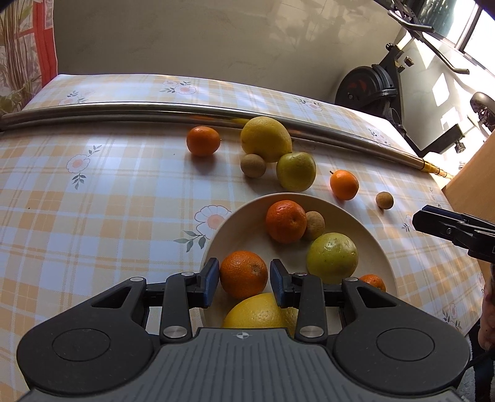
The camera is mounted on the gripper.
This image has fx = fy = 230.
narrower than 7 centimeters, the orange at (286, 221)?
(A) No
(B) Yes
(B) Yes

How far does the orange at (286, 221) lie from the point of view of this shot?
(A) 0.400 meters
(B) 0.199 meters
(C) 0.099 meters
(B) 0.199 meters

